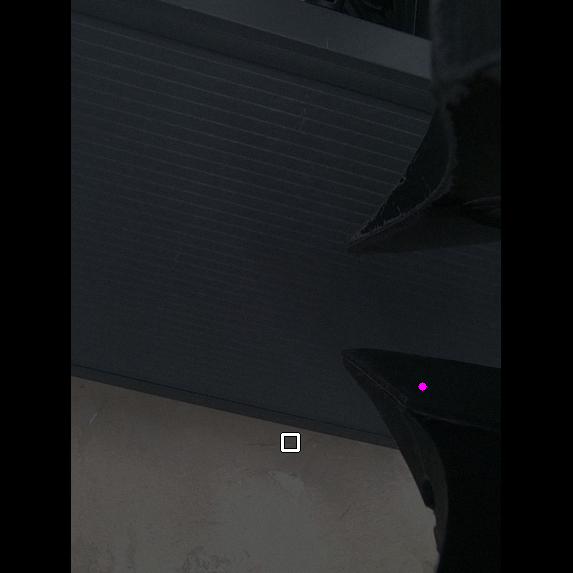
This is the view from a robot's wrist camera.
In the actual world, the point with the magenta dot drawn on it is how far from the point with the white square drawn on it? 24.3 centimeters
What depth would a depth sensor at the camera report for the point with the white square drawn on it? 31.3 centimeters
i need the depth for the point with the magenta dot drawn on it 9.5 centimeters
